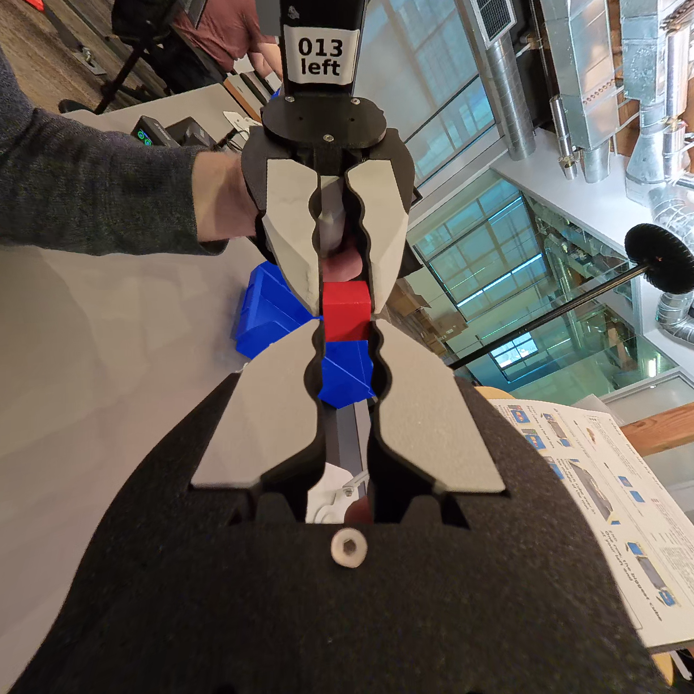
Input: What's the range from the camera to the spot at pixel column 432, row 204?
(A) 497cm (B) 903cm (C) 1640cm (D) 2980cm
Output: (A)
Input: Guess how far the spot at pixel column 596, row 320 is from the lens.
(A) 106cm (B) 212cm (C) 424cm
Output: (C)
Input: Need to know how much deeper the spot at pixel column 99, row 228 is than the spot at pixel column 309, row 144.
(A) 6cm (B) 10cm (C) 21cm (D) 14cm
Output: (B)
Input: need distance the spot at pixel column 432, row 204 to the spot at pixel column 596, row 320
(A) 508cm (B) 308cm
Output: (B)
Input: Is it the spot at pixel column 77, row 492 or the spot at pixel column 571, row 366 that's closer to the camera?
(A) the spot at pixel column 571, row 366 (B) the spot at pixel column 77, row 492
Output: (B)
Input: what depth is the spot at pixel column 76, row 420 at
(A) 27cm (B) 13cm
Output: (A)
